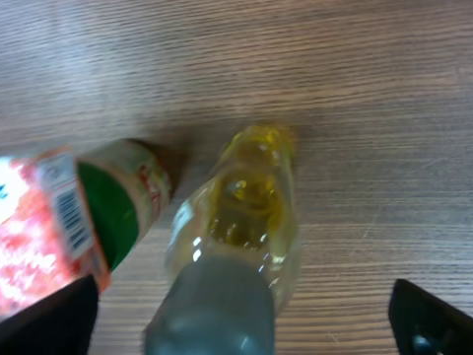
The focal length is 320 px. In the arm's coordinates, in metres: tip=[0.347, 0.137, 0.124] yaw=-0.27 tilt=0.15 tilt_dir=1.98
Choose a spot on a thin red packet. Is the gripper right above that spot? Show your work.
Thin red packet: pixel (8, 200)
Where the gripper would land: (262, 167)
Gap right in the image ≈ -0.096 m
Gap up in the image ≈ 0.014 m, after correcting for the viewing angle (in raw pixels, the point is below the landing spot)
Image right, in the arm's axes = (cos(yaw), sin(yaw)) = (cos(-0.27), sin(-0.27)) = (0.964, -0.267)
Image up, in the arm's axes = (-sin(yaw), cos(yaw)) = (0.267, 0.964)
Move = gap right * image right + gap up * image up = -0.096 * (0.964, -0.267) + 0.014 * (0.267, 0.964) = (-0.089, 0.039) m
Target = tip + move = (0.347, 0.137) + (-0.089, 0.039) = (0.258, 0.176) m
Length of the move = sqrt((-0.089)^2 + 0.039^2) = 0.097 m
Lined up (within 0.02 m)? 0.097 >= 0.02, so no
